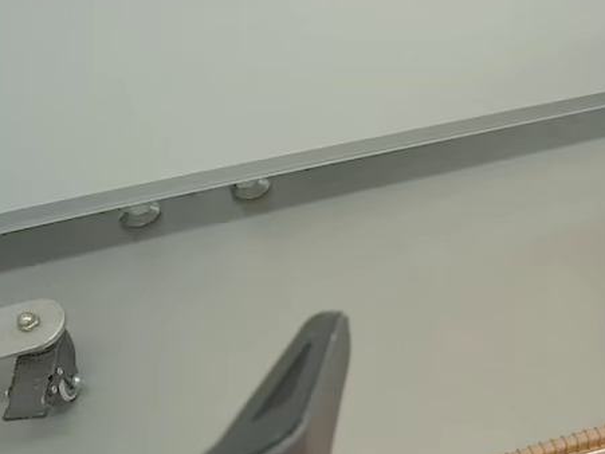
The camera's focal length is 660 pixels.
Measured from the camera, the surface at x=332, y=38 is 557 mm away.
The surface at x=393, y=4 and the surface at x=309, y=302 are 262 mm apart.
The estimated depth of the surface at x=393, y=4 from the camera is 548 mm.
